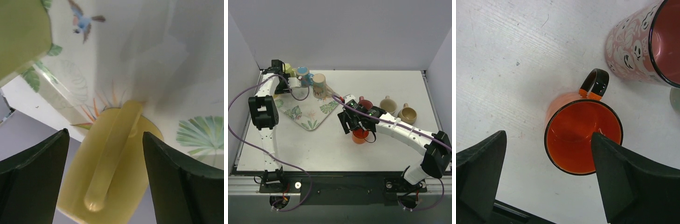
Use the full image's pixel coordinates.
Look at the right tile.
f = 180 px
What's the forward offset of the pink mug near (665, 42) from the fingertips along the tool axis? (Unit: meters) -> It's 0.147m.
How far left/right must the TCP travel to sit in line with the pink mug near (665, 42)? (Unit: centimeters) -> Maybe 15.5cm right.
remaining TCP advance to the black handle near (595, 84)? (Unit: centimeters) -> It's 6.7cm.
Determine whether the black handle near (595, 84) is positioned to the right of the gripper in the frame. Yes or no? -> Yes
